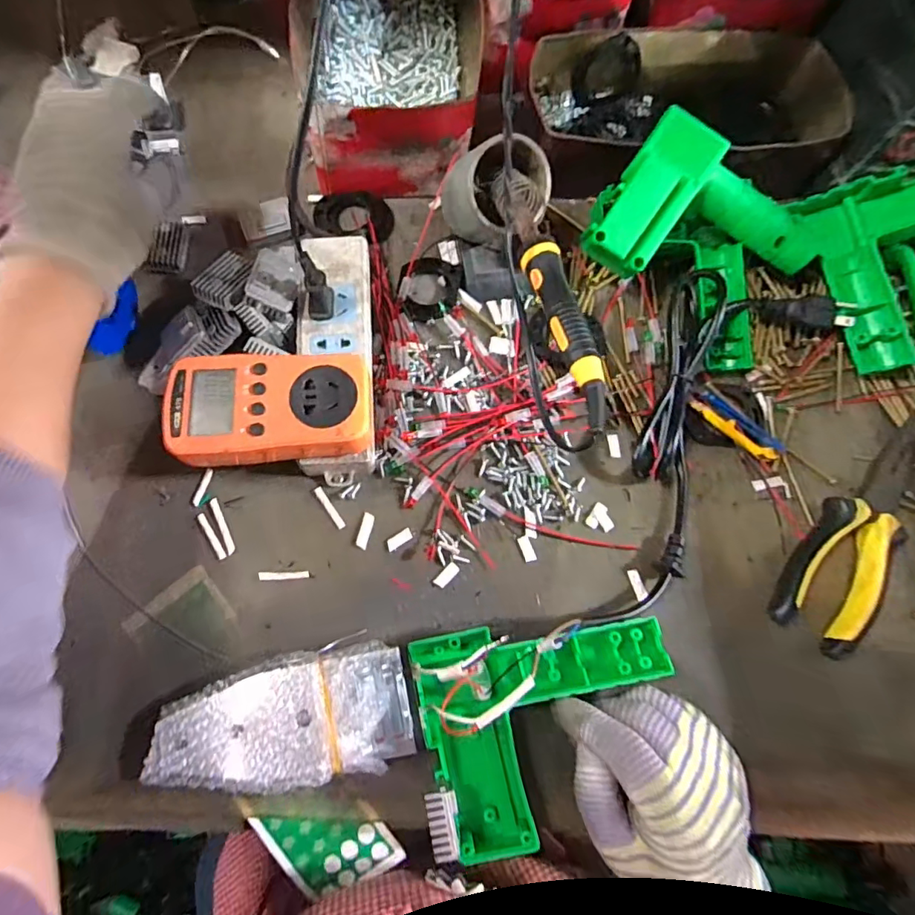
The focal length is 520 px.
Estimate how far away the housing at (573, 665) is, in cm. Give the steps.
Endpoints: (410, 668), (675, 668)
Physical size ≈ 15.8 cm
Size in pixels = 675 − 410 = 265 px
Depth = focal length × physical size ÷ size in pixels = 520 × 15.8 ÷ 265 = 31.0 cm
